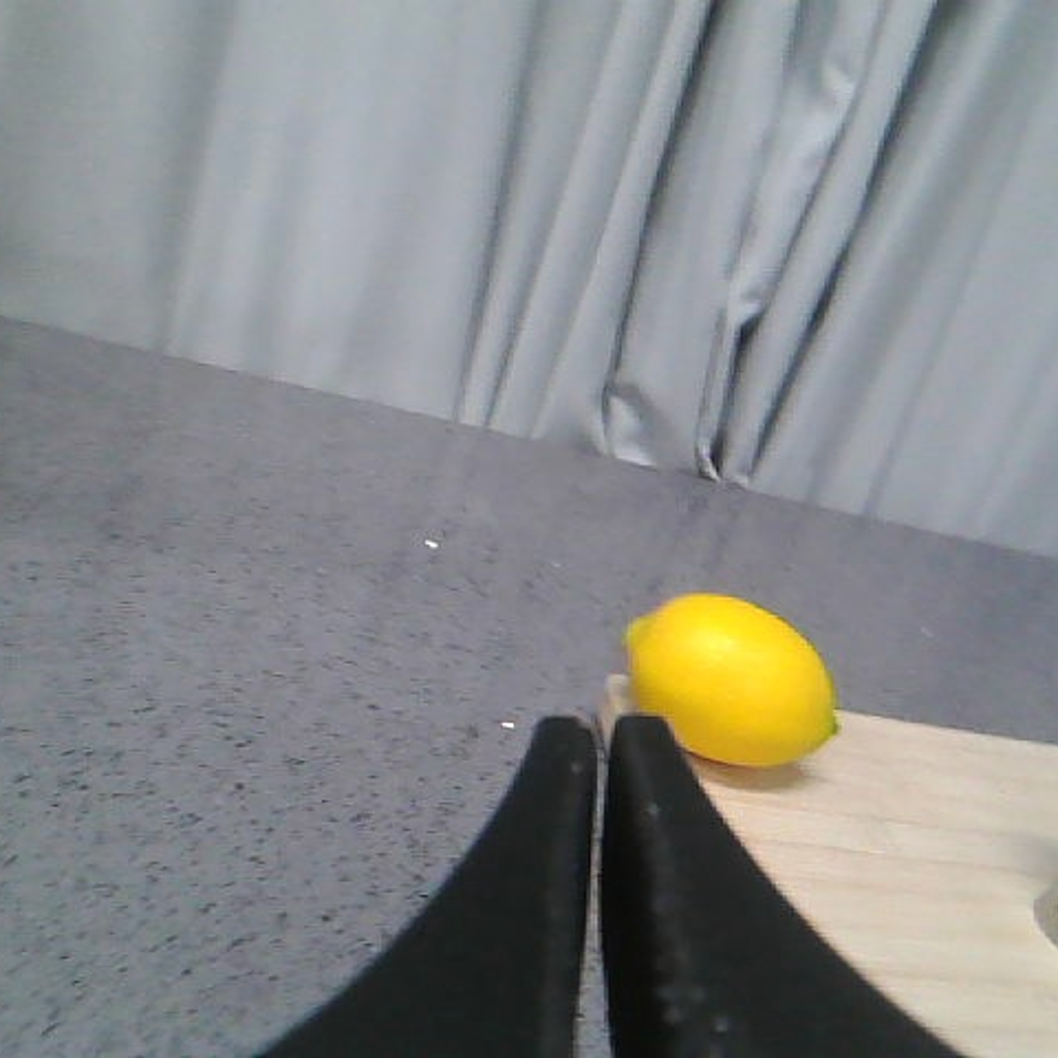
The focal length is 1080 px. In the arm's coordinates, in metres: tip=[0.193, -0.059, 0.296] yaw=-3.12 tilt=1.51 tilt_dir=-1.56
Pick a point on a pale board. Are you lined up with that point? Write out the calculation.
Pale board: at (915, 838)
Spot straight below the gripper: below the image
Gap right in the image ≈ 0.187 m
Gap up in the image ≈ 0.252 m
Image right, in the arm's axes = (cos(yaw), sin(yaw)) = (cos(-3.12), sin(-3.12)) = (-1.000, -0.022)
Image up, in the arm's axes = (-sin(yaw), cos(yaw)) = (0.022, -1.000)
Move = gap right · image right + gap up · image up = 0.187 · (-1.000, -0.022) + 0.252 · (0.022, -1.000) = (-0.181, -0.256) m
Goal = tip + move = (0.193, -0.059) + (-0.181, -0.256) = (0.012, -0.315) m
Length of the move = √((-0.181)² + (-0.256)²) = 0.314 m
Lined up (within 0.02 m)? 0.314 ≥ 0.02, so no
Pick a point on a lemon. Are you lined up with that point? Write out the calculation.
Lemon: at (743, 688)
Spot straight below the gripper: below the image
Gap right in the image ≈ 0.096 m
Gap up in the image ≈ 0.252 m
Image right, in the arm's axes = (cos(yaw), sin(yaw)) = (cos(-3.12), sin(-3.12)) = (-1.000, -0.022)
Image up, in the arm's axes = (-sin(yaw), cos(yaw)) = (0.022, -1.000)
Move = gap right · image right + gap up · image up = 0.096 · (-1.000, -0.022) + 0.252 · (0.022, -1.000) = (-0.090, -0.254) m
Goal = tip + move = (0.193, -0.059) + (-0.090, -0.254) = (0.103, -0.313) m
Length of the move = √((-0.090)² + (-0.254)²) = 0.269 m
Lined up (within 0.02 m)? 0.269 ≥ 0.02, so no
